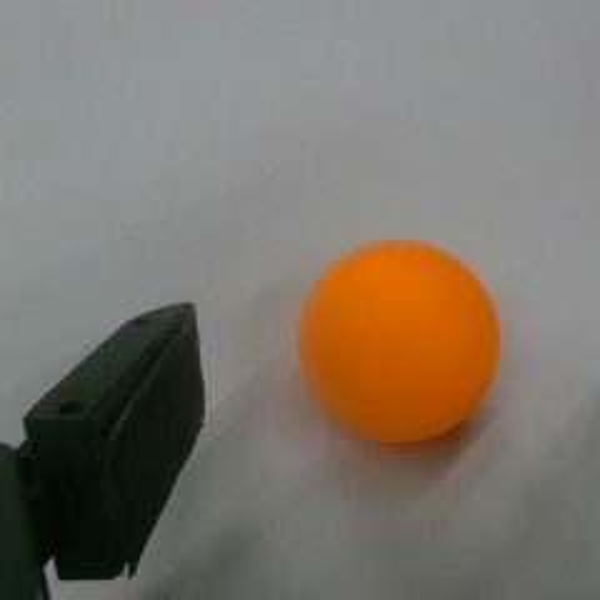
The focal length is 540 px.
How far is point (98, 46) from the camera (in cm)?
18.5
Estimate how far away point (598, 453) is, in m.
0.122
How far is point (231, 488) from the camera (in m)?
0.109
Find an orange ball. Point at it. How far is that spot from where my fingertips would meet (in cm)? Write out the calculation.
Where the fingertips would meet: pixel (396, 336), depth: about 11.4 cm
Orange ball: pixel (398, 333), depth: about 9.4 cm
Ahead = object depth - fingertip depth = 9.4 - 11.4 = -2.0 cm
Right of the fingertips: about -0.1 cm
Down from the fingertips: about -0.2 cm
Distance = sqrt(ahead^2 + right^2 + down^2) = sqrt((-2.0)^2 + (-0.1)^2 + (-0.2)^2) = 2.0 cm
